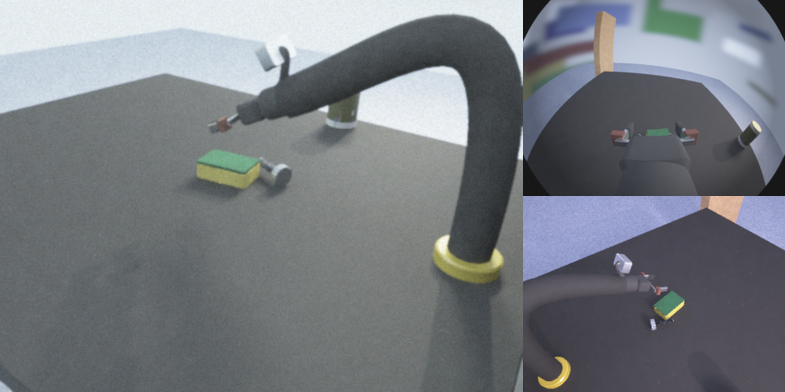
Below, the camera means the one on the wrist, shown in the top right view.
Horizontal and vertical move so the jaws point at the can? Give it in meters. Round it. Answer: right: 0.39, then down: 0.11
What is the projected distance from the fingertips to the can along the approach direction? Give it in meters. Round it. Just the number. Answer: 0.05
